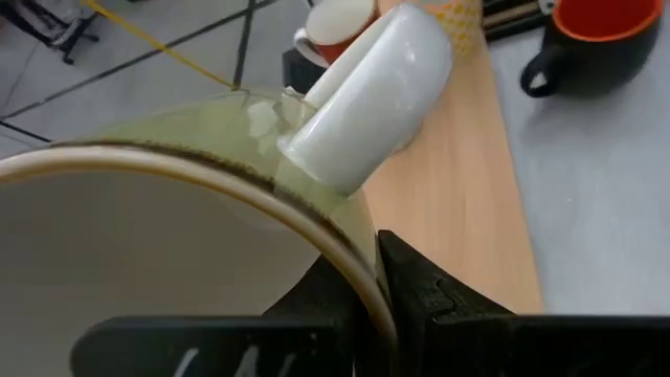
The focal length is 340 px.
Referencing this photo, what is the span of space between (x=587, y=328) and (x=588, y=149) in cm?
44.2

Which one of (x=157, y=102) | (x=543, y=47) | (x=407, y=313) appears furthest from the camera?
(x=157, y=102)

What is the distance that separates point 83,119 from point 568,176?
3463 millimetres

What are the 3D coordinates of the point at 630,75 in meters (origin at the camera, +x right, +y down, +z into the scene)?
(0.317, -0.125, 0.363)

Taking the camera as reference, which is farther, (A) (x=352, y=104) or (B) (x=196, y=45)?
(B) (x=196, y=45)

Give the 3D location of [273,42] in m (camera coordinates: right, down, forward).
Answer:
(-0.402, -0.939, 2.123)

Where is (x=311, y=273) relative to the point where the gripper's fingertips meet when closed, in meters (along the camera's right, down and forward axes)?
(-0.016, -0.001, -0.034)

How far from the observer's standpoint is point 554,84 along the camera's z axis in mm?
392

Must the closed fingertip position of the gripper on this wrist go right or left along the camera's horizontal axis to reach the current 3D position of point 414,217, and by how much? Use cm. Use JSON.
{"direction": "right", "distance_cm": 7.8}

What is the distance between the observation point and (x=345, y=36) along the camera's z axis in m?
0.398

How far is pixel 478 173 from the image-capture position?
1.248 feet

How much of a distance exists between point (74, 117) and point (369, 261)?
3.685 meters

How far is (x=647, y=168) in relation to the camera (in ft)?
1.161

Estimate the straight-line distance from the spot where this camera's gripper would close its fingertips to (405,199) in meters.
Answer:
0.306

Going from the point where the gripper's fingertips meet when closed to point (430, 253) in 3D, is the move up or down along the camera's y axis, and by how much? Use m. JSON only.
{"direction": "down", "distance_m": 0.049}

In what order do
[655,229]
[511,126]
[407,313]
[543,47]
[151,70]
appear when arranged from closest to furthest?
[407,313] < [655,229] < [543,47] < [511,126] < [151,70]

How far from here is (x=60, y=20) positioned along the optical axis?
3121 millimetres

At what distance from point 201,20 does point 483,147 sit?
280.9 cm

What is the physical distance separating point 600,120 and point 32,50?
190.40 inches

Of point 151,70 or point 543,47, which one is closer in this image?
point 543,47

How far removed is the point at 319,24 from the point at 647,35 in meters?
0.339

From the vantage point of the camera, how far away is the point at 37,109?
3.289 metres

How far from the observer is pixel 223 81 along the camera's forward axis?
2.196m

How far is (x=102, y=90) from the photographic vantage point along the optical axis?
9.450ft

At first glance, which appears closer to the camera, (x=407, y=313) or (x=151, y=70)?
(x=407, y=313)

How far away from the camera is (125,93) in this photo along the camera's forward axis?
2684 mm

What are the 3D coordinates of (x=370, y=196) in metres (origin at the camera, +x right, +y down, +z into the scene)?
(0.041, 0.006, 0.429)
